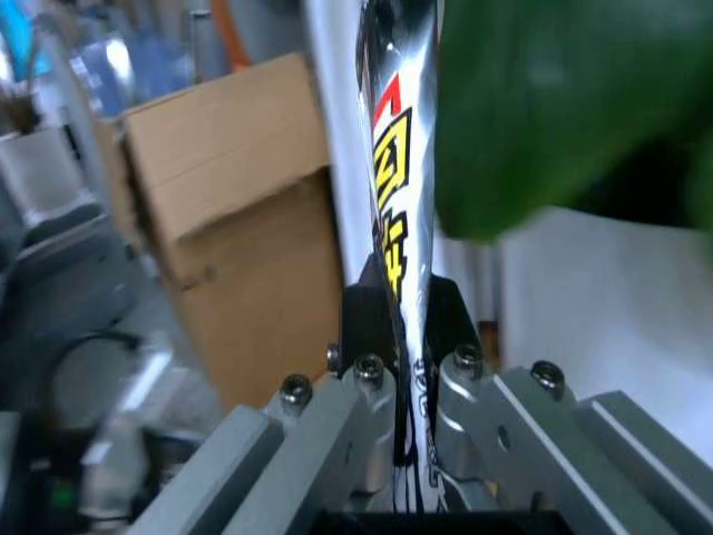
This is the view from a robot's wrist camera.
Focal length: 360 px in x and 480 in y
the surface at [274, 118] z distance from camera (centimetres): 66.8
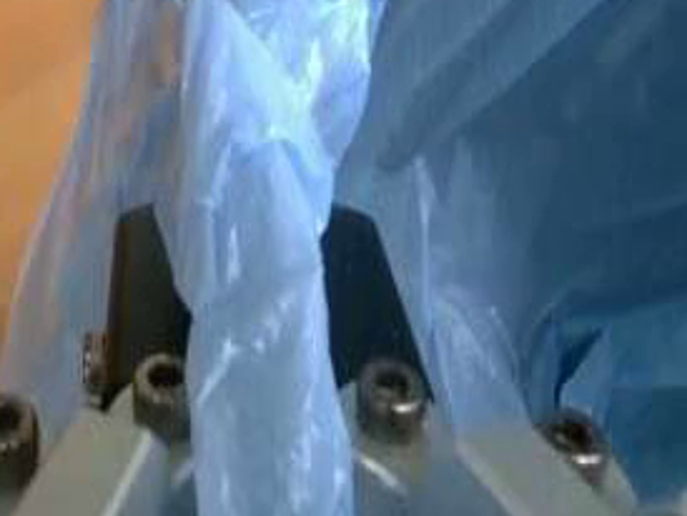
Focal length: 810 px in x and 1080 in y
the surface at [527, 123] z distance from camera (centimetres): 24.8
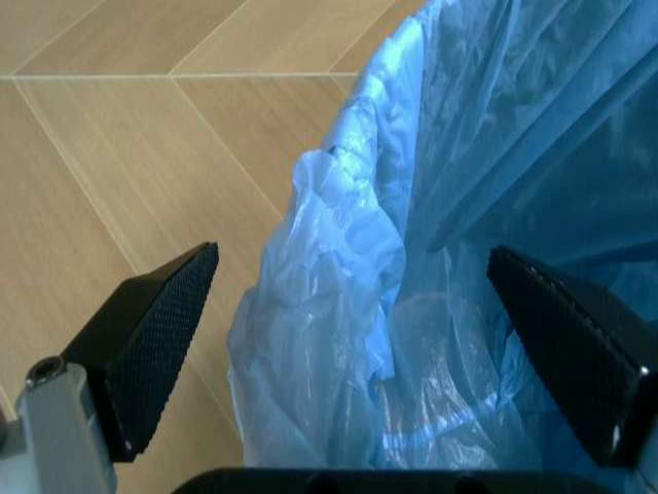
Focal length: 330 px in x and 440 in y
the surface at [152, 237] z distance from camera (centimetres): 35.0
